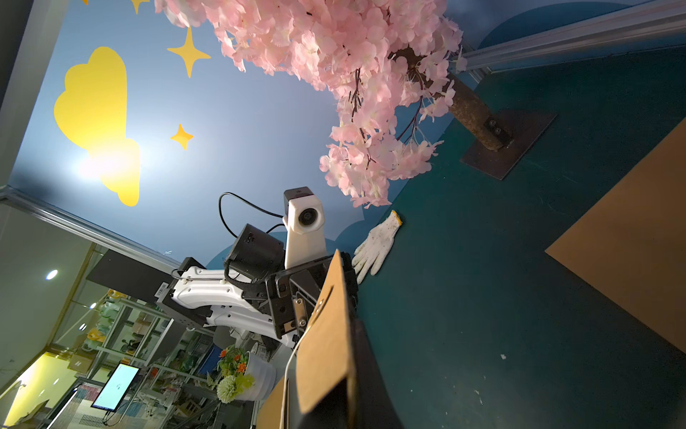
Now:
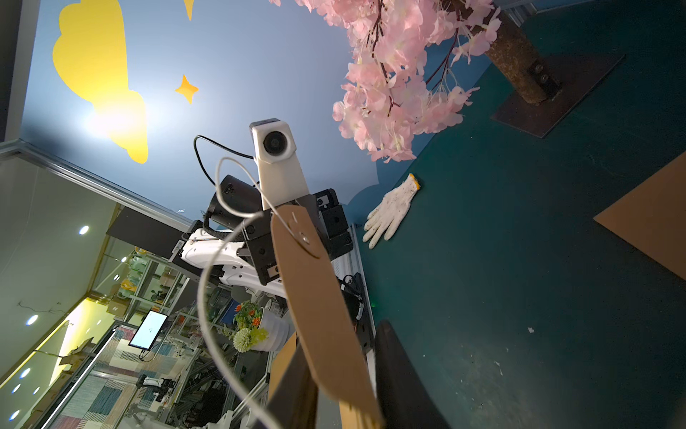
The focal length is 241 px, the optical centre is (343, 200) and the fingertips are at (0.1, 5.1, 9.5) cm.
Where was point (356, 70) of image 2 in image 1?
[339, 131]
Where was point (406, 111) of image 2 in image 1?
[382, 163]
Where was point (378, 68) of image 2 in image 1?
[357, 130]
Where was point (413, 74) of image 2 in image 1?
[386, 134]
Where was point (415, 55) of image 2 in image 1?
[387, 120]
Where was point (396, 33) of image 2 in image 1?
[370, 106]
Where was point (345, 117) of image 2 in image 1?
[330, 169]
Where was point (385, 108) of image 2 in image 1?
[364, 162]
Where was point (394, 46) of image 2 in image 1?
[369, 115]
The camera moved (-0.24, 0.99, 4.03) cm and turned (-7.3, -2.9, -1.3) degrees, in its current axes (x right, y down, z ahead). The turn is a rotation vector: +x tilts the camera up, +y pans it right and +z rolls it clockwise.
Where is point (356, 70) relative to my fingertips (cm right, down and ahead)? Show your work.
Match in image 1: (339, 131)
Lens distortion: small, but non-square pixels can throw off triangulation
Estimated depth ≈ 27.7 cm
Right of the camera ≈ 1.5 cm
Down from the camera ≈ -13.9 cm
From the fingertips = (right, down, depth) − fingertips = (1.5, -13.9, 27.7) − (0.1, 5.1, 9.5) = (1.4, -19.0, 18.2) cm
Between the fingers? no
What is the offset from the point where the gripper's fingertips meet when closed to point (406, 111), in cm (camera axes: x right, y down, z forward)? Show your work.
Match in image 1: (382, 163)
Lens distortion: small, but non-square pixels can throw off triangulation
Estimated depth ≈ 28.3 cm
Right of the camera ≈ 7.4 cm
Down from the camera ≈ -9.7 cm
From the fingertips = (right, down, depth) − fingertips = (7.4, -9.7, 28.3) − (0.1, 5.1, 9.5) = (7.3, -14.8, 18.8) cm
Between the fingers? no
